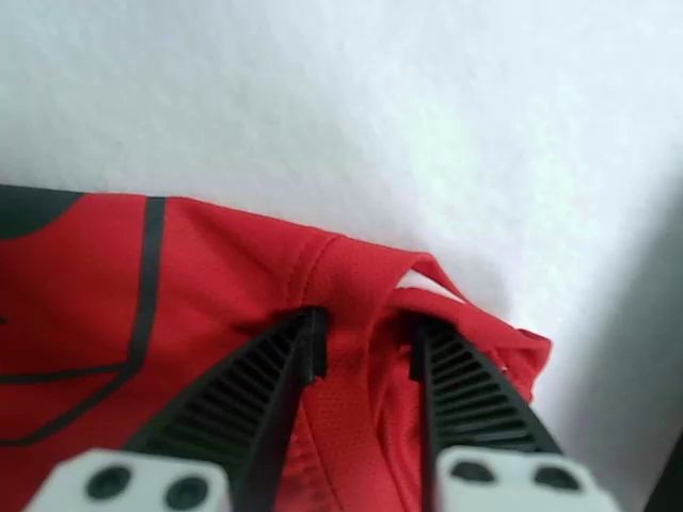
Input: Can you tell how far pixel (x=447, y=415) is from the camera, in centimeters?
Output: 9.1 centimeters.
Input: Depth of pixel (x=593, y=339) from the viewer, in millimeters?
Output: 128 millimeters.
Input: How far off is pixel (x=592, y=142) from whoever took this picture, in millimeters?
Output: 116 millimeters.
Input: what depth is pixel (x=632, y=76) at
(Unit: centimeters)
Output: 11.2 centimeters.
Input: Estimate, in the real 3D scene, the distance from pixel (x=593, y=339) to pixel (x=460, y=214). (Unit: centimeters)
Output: 5.0 centimeters.
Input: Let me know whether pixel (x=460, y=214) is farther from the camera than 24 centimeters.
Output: No.
